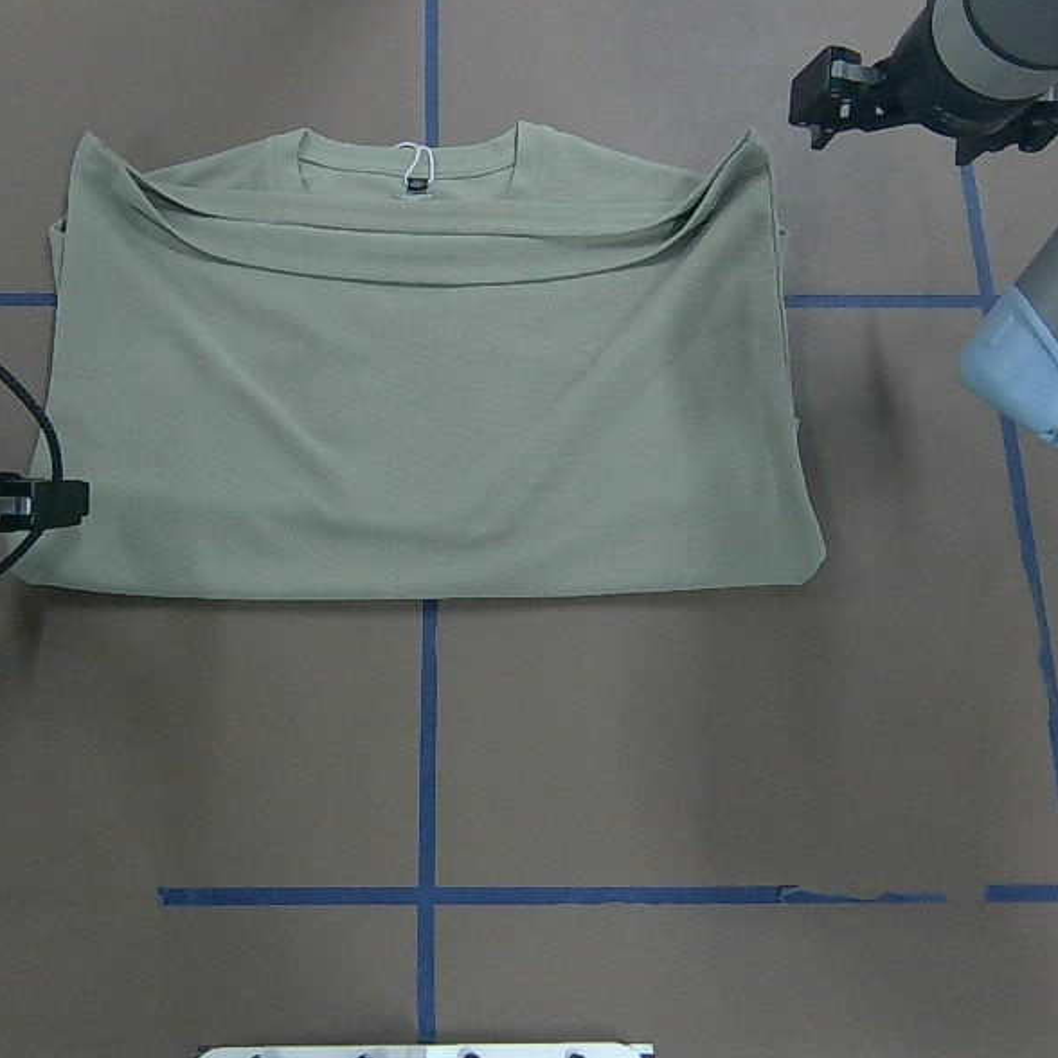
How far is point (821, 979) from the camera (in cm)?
74.1
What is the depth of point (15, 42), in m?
0.975
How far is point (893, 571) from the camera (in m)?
0.829
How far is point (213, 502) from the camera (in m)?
0.831
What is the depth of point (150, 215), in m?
0.910
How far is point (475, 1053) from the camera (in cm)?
71.2
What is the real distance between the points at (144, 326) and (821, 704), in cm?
51.5
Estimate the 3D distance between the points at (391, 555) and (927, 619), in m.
0.352
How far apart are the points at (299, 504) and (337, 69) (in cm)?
36.0
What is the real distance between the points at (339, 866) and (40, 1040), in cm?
19.4
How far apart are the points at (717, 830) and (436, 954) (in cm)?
18.6
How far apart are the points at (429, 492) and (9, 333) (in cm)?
32.2
